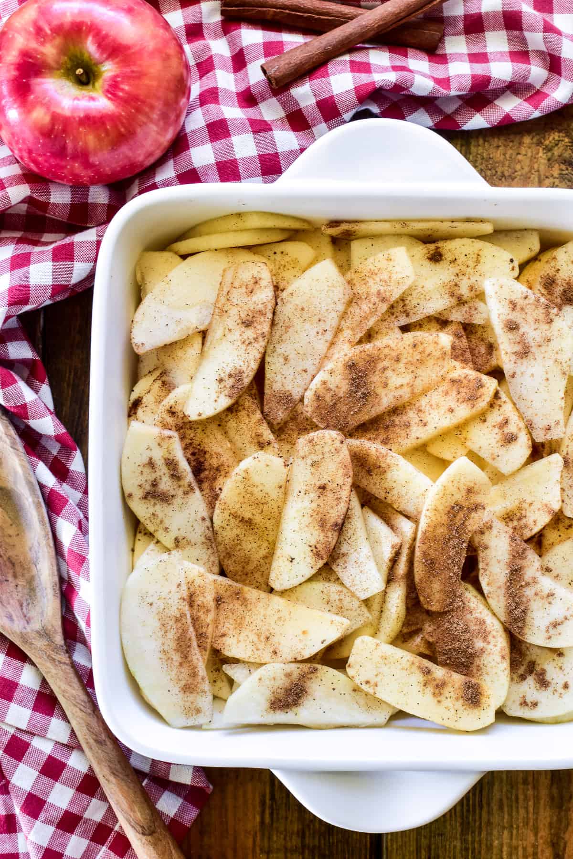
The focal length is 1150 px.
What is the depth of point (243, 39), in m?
0.53
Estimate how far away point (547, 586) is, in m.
0.48
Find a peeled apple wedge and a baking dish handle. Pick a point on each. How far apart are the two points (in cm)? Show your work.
Peeled apple wedge: pixel (166, 641), depth ≈ 47.1 cm
Baking dish handle: pixel (377, 797), depth ≈ 49.2 cm
Gap in the image plane ≈ 11.4 cm
Depth gap = 49.2 - 47.1 = 2.1 cm
Straight-line distance = √(gap in the image plane² + depth gap²) = √(11.4² + 2.1²) = 11.6 cm
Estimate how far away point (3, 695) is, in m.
0.52
